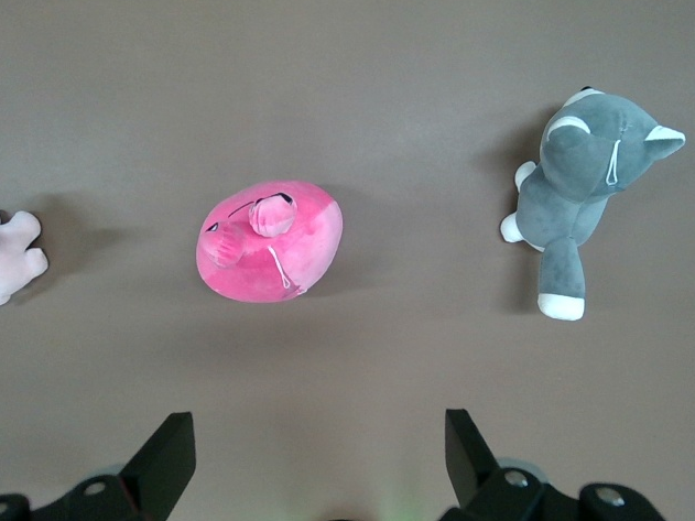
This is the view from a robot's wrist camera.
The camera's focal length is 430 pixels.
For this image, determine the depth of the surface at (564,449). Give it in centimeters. About 65.4 centimeters.
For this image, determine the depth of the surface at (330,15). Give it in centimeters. Estimated at 56.7 centimeters.
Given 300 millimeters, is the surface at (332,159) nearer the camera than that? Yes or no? no
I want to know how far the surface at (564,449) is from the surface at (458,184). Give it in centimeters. That's roughly 44.4 centimeters.
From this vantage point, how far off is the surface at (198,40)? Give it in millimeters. About 577 millimeters from the camera.
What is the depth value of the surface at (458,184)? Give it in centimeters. 59.5 centimeters, roughly.
